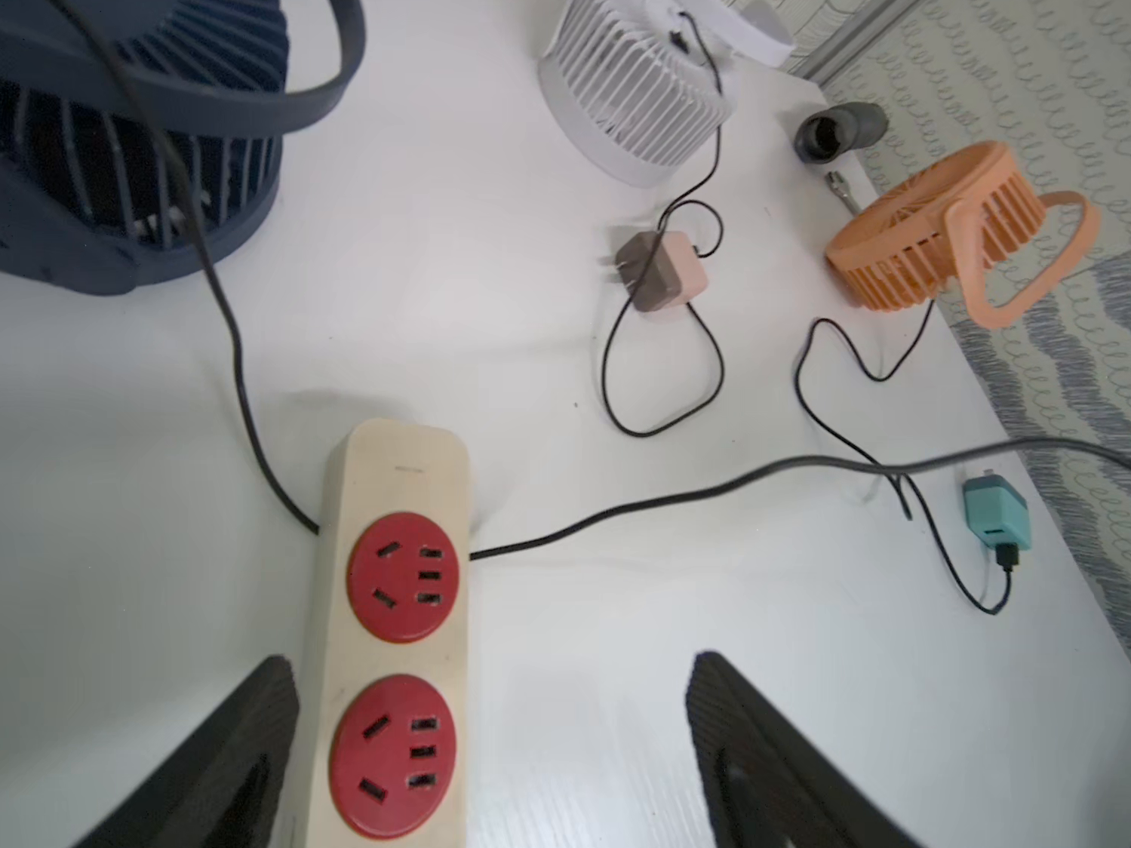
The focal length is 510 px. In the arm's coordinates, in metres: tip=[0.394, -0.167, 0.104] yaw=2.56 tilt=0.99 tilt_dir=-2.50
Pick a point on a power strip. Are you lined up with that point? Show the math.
Power strip: pixel (374, 800)
Where the gripper would land if it went straight down: (397, 671)
Error right in the picture ~ -0.004 m
Error up in the picture ~ -0.028 m
Picture right, in the arm's axes = (cos(yaw), sin(yaw)) = (cos(2.56), sin(2.56)) = (-0.836, 0.549)
Picture up, in the arm's axes = (-sin(yaw), cos(yaw)) = (-0.549, -0.836)
Move = error right * picture right + error up * picture up = -0.004 * (-0.836, 0.549) + (-0.028) * (-0.549, -0.836) = (0.019, 0.021) m
Goal = tip + move = (0.394, -0.167) + (0.019, 0.021) = (0.413, -0.146) m
Length of the move = sqrt(0.019**2 + 0.021**2) = 0.028 m
Lined up (within 0.02 m)? 0.028 >= 0.02, so no
